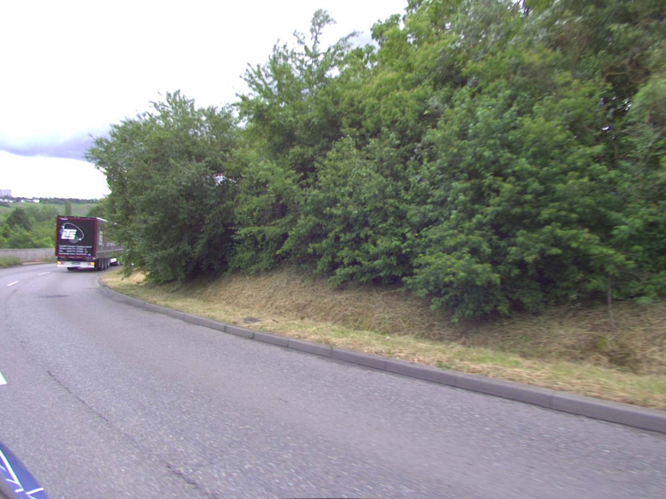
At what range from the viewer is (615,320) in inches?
217

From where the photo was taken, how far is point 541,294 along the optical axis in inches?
240

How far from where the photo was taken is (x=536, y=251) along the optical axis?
5.94 m

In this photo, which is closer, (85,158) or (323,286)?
(323,286)

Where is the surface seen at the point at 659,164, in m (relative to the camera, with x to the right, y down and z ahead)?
(5.30, -1.34, 6.78)

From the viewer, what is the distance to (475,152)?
622cm

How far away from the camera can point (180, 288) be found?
570 inches

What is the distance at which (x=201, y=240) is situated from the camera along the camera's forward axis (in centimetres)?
1292

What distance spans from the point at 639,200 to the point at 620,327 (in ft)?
5.85

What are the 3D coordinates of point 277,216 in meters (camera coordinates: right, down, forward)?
(-1.51, -0.87, 11.31)

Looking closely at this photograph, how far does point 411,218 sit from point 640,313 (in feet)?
12.6

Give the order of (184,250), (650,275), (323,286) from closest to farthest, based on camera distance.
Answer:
(650,275) → (323,286) → (184,250)

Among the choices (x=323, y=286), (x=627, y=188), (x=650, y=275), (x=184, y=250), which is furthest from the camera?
(x=184, y=250)

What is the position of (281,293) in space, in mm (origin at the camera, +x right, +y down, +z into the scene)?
(-1265, 1058, 10154)

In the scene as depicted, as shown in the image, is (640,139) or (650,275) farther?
(640,139)

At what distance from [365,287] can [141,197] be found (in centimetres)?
721

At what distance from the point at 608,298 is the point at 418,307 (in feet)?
9.37

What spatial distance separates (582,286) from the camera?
5978mm

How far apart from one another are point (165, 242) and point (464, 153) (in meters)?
9.36

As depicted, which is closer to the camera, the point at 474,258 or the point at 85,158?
the point at 474,258

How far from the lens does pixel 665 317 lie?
5.25 meters

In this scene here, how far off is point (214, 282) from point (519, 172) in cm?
991

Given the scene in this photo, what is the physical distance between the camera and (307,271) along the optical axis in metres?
10.6
